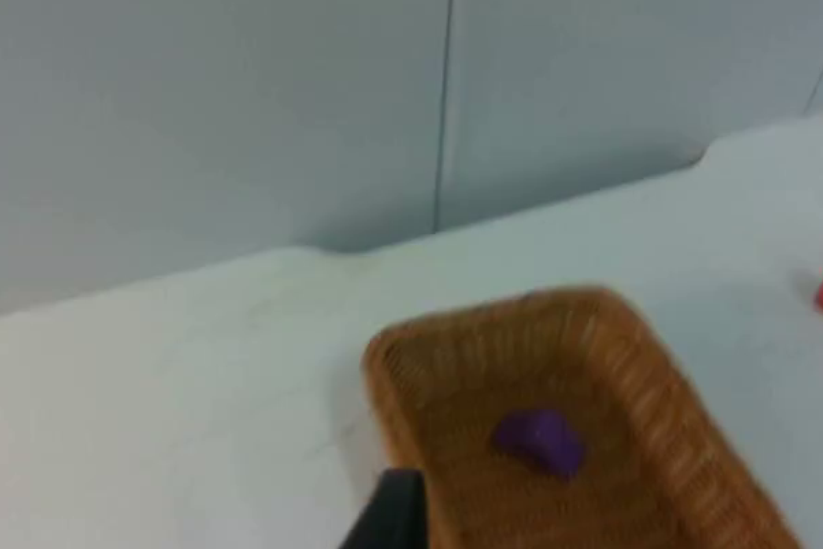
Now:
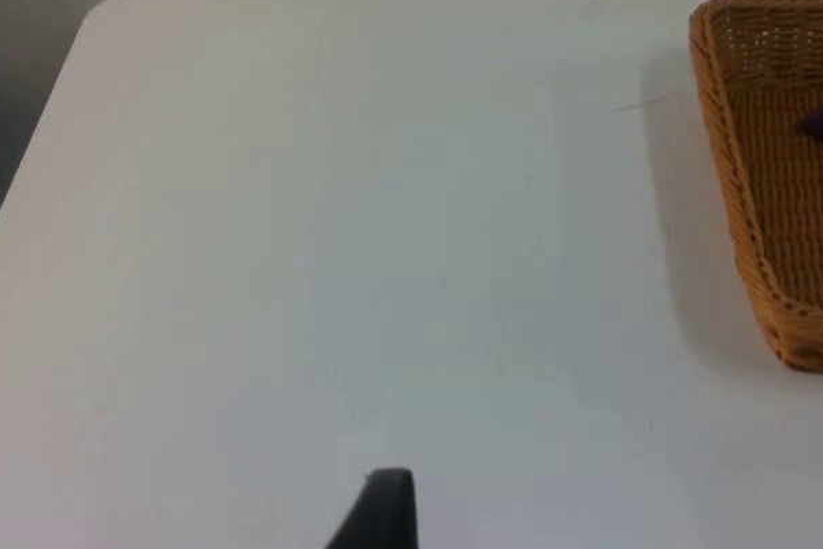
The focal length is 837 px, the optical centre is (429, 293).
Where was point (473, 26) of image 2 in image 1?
[128, 368]
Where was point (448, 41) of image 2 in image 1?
[102, 397]
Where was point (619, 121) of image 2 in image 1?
[316, 472]
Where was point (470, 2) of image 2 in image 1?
[118, 332]
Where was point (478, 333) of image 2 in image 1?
out of view
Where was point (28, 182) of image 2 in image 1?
out of view
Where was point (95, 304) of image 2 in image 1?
out of view
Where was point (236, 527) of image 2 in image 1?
out of view
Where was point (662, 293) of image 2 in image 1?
out of view
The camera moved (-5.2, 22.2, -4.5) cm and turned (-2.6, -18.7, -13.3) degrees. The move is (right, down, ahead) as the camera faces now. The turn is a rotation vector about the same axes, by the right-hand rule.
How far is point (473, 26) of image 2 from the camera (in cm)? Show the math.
Match in image 1: (128, 368)
Lens distortion: small
With the camera's turn undone = (128, 368) rotated by (2.6, 18.7, 13.3) degrees = (407, 290)
Disparity in y = 290 - 26 = 264 px
Pixels from centre = 290 - 293 = -3 px
Depth = (focal length · move down - pixels from centre · move ahead) / disparity = (837 · 22.2 - (-3) · (-4.5)) / 264 = (18581.4 - 13.5) / 264 = 18567.9 / 264 = 70.3 cm
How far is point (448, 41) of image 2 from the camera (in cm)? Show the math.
Match in image 1: (102, 397)
Lens distortion: small
With the camera's turn undone = (102, 397) rotated by (2.6, 18.7, 13.3) degrees = (379, 311)
Disparity in y = 311 - 41 = 270 px
Pixels from centre = 311 - 293 = 18 px
Depth = (focal length · move down - pixels from centre · move ahead) / disparity = (837 · 22.2 - 18 · (-4.5)) / 270 = (18581.4 - (-81)) / 270 = 18662.4 / 270 = 69.1 cm
